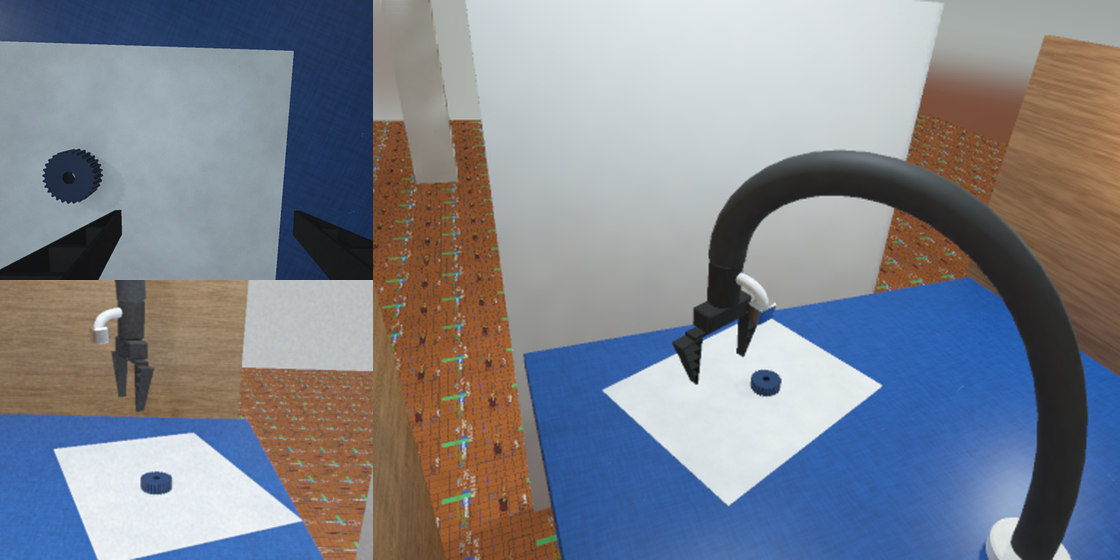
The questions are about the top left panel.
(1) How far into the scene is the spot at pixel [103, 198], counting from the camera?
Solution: Roughly 20.6 cm
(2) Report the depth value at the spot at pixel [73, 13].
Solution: Roughly 19.0 cm
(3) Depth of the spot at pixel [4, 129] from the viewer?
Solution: Roughly 20.0 cm
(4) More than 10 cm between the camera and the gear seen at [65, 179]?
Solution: Yep
